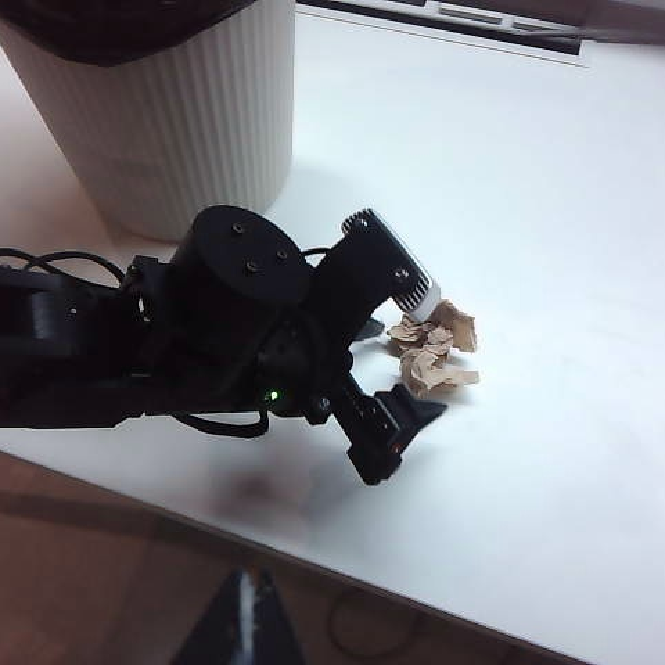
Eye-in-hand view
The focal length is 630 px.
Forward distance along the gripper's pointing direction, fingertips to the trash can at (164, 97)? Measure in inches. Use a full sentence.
Along the tool axis, the trash can at (164, 97) sits beyond the tool tip by 13.7 inches.

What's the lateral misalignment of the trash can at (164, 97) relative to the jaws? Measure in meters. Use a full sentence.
The TCP must translate sideways to align with the trash can at (164, 97), by 0.087 meters left.

